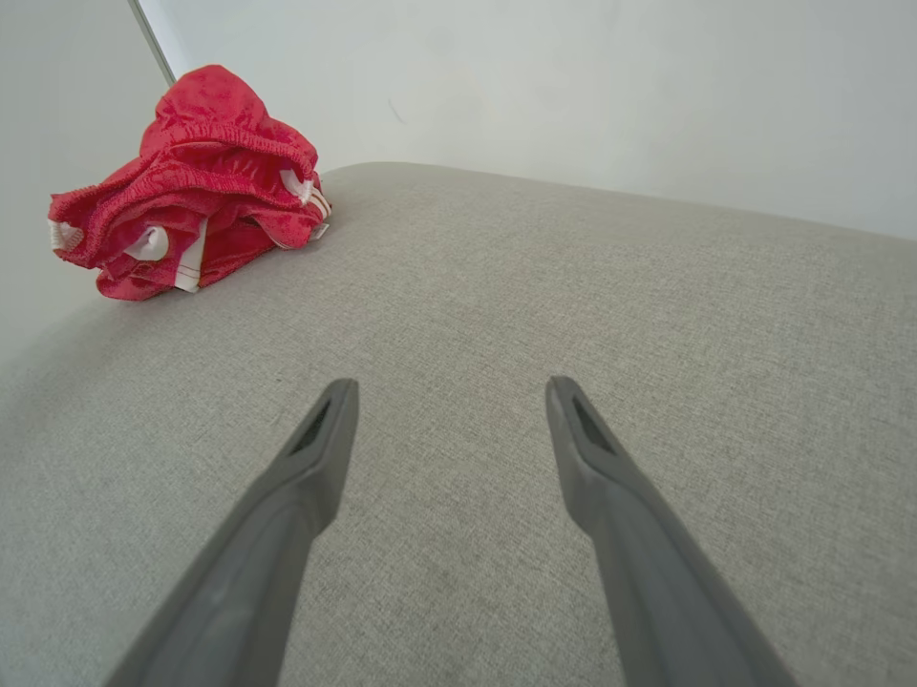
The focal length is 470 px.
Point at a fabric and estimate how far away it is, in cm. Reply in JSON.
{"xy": [215, 198], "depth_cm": 31.2}
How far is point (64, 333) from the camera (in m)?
0.36
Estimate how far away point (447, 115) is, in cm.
57.0
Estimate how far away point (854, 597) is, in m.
0.13
